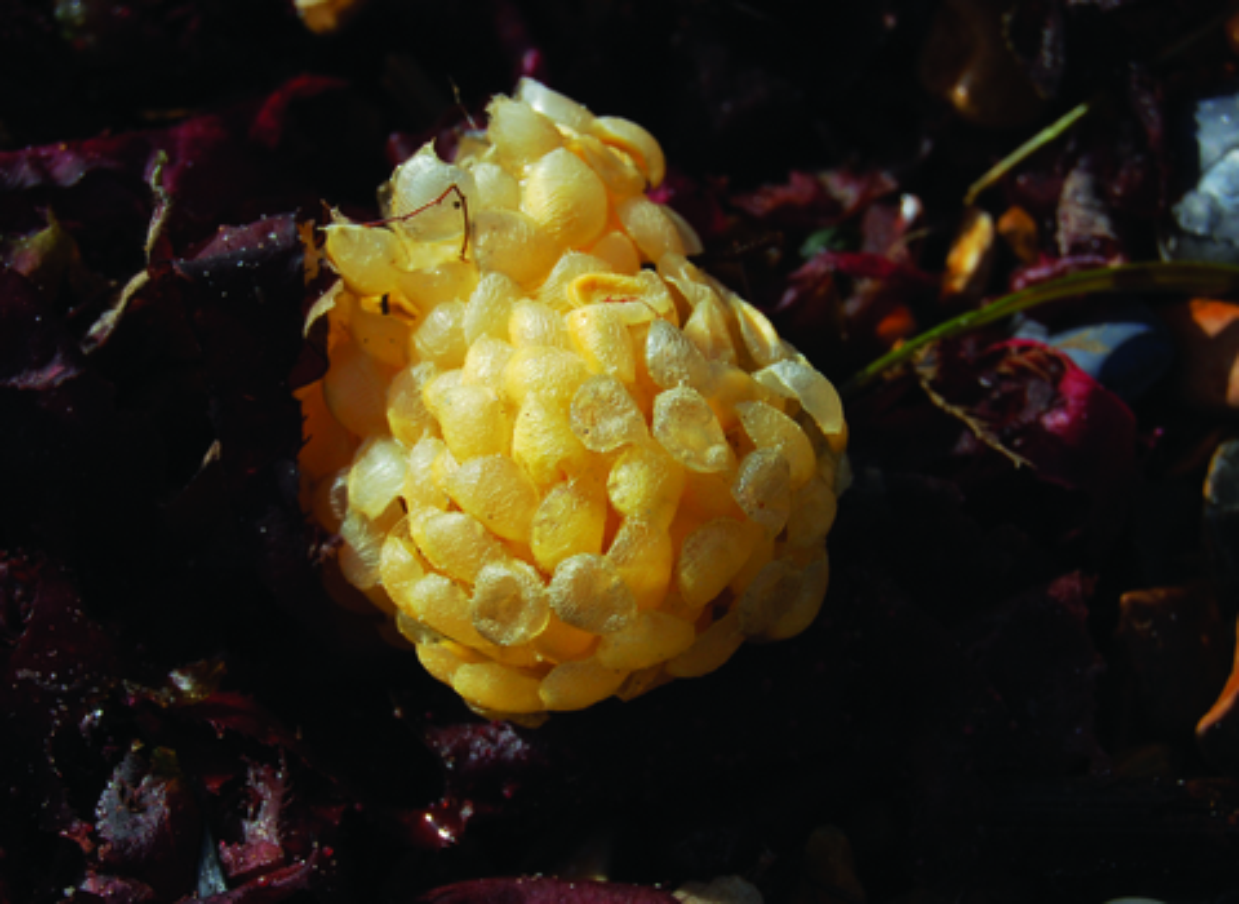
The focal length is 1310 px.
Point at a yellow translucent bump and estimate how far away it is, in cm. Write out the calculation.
Position in the image: (566, 197)
Edge pixels: (540, 158), (592, 241)
Size in pixels = √((592 - 540)² + (241 - 158)²) = 98 px
Actual size ≈ 1.1 cm
Distance from the camera = focal length · actual size / size in pixels = 1310 · 1.1 / 98 = 14.7 cm
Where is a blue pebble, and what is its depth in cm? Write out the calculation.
Position in the image: (1113, 347)
Edge pixels: (1015, 331), (1173, 357)
Size in pixels = √((1173 - 1015)² + (357 - 331)²) = 160 px
Actual size ≈ 2.2 cm
Distance from the camera = focal length · actual size / size in pixels = 1310 · 2.2 / 160 = 18.0 cm
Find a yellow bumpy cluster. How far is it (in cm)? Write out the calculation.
Position in the image: (561, 422)
Edge pixels: (427, 148), (674, 675)
Size in pixels = √((674 - 427)² + (675 - 148)²) = 582 px
Actual size ≈ 6.1 cm
Distance from the camera = focal length · actual size / size in pixels = 1310 · 6.1 / 582 = 13.7 cm
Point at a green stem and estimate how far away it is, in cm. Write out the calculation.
Position in the image: (1028, 151)
Edge pixels: (964, 200), (1095, 99)
Size in pixels = √((1095 - 964)² + (200 - 99)²) = 165 px
Actual size ≈ 2.4 cm
Distance from the camera = focal length · actual size / size in pixels = 1310 · 2.4 / 165 = 19.1 cm
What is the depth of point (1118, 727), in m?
0.17
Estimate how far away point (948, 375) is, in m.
0.18
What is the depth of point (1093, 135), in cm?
18.8
